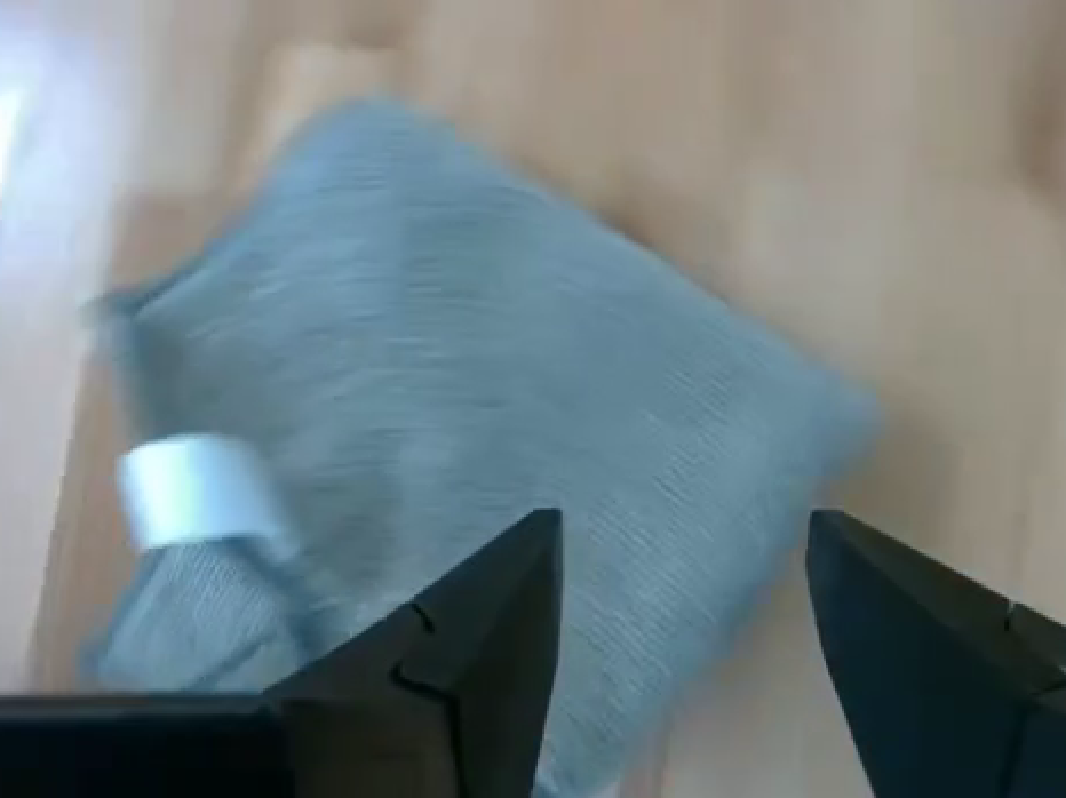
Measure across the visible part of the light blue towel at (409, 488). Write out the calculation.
True size ≈ 20.0 cm
Edge pixels: (116, 295), (693, 675)
Size in pixels = √((693 - 116)² + (675 - 295)²) = 691 px
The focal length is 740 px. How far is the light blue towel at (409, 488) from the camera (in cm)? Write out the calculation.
Distance = focal length · true size / size in pixels = 740 · 20.0 / 691 = 21.4 cm
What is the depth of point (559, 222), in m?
0.20
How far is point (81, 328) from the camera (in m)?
0.22
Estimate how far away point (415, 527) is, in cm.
20.3
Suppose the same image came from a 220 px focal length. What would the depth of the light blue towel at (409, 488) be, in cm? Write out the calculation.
Distance = focal length · true size / size in pixels = 220 · 20.0 / 691 = 6.4 cm
